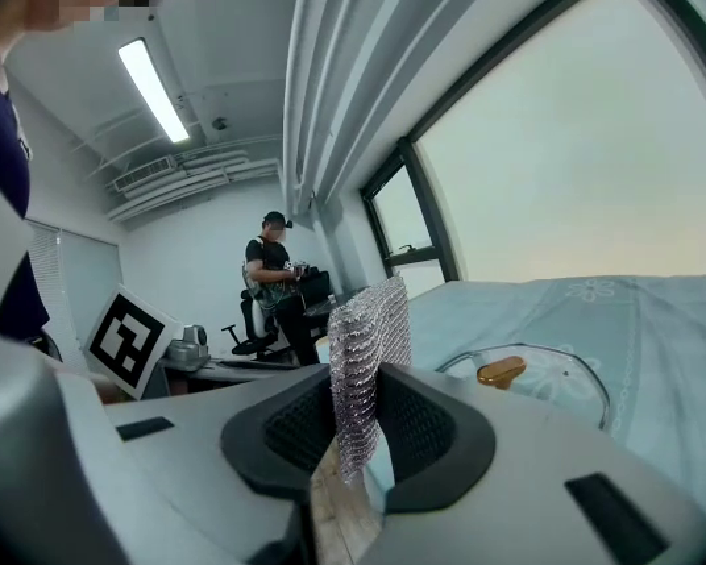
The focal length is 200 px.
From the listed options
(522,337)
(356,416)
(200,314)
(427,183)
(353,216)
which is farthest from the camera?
(200,314)

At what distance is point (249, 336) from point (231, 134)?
2.694 metres

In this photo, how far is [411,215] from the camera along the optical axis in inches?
64.26

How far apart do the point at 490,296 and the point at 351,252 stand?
6.065ft

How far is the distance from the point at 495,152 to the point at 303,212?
2646 millimetres

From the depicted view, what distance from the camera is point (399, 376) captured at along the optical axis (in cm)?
8.5

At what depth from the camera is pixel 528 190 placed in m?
0.712

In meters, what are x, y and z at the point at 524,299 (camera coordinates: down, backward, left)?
(0.063, -0.498, -0.530)

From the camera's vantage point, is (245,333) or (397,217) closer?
(397,217)

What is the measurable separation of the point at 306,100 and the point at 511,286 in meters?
1.489

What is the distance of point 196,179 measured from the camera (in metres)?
2.065

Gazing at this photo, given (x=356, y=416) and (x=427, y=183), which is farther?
(x=427, y=183)

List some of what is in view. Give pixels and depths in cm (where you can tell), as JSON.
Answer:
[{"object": "lid", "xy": [559, 374]}, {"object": "scrubber", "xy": [368, 340], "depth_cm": 8.6}]

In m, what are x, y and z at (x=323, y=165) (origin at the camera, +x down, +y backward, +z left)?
(-1.171, -1.786, 0.305)

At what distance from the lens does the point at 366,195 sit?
208.7 centimetres

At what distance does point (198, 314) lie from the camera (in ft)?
8.050

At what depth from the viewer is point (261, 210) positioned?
8.895 feet

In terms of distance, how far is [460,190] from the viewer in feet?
3.607
